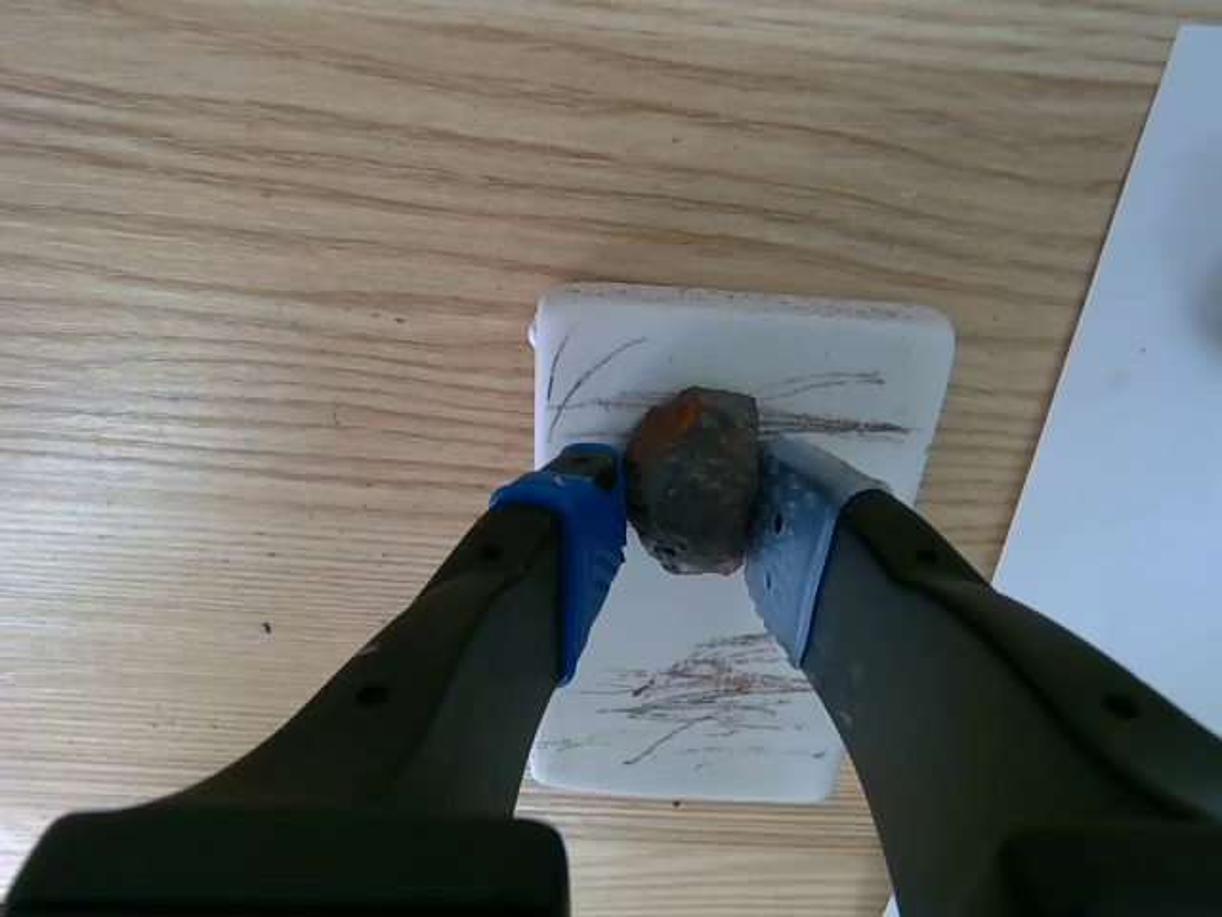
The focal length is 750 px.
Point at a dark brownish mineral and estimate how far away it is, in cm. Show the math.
Location: (694, 449)
Endpoints: (627, 481), (757, 481)
Span in pixels = 757 − 627 = 130 px
Actual span ≈ 2.2 cm
Distance = focal length × actual span / span in pixels = 750 × 2.2 / 130 = 12.7 cm
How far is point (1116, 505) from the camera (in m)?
0.135
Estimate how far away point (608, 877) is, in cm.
18.5
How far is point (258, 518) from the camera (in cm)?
13.8
